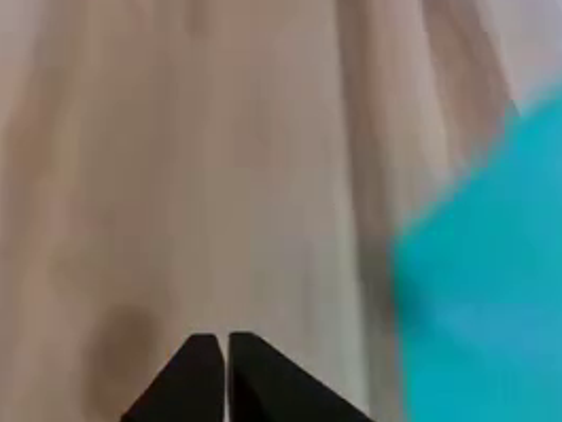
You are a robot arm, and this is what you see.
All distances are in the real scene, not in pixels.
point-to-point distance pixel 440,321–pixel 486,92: 13.6 cm
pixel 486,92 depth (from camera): 28.7 cm
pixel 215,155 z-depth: 18.5 cm
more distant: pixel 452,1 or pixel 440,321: pixel 452,1
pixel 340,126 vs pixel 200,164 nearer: pixel 200,164
